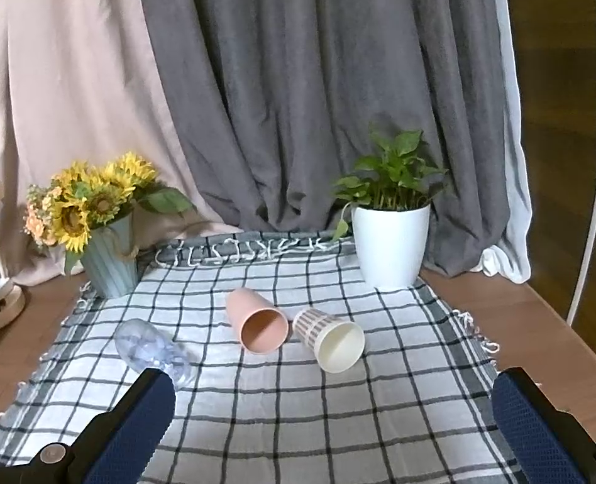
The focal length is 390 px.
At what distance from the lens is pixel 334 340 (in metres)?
0.495

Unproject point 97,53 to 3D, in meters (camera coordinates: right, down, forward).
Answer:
(-0.428, -0.397, 0.668)

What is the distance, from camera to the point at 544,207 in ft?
1.936

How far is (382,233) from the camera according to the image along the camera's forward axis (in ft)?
2.096

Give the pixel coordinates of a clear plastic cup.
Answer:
(152, 353)

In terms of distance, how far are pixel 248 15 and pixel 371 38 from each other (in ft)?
0.797

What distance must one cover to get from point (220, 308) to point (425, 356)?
0.366m

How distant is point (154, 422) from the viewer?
0.094 m

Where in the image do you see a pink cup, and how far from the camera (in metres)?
(256, 319), 0.580 metres

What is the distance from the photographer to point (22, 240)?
0.850 meters

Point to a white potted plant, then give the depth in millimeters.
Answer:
[392,223], 625 millimeters

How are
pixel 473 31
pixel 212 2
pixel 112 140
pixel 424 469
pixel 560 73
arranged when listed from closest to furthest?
pixel 424 469, pixel 560 73, pixel 473 31, pixel 212 2, pixel 112 140

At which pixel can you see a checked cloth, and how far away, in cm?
(327, 457), 37.2 cm

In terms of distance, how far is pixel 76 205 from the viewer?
58.9 centimetres

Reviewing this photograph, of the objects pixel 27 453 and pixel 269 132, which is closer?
pixel 27 453

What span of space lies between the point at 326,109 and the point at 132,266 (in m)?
0.506

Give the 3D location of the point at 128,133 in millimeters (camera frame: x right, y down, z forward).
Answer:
(-365, -233, 752)

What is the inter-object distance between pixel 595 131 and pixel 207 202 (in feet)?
2.613

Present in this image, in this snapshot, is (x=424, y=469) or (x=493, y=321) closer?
(x=424, y=469)

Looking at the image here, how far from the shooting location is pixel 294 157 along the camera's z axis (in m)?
0.754

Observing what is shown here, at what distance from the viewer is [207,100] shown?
0.706 m

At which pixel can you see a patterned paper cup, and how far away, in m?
[330, 339], 0.491 m
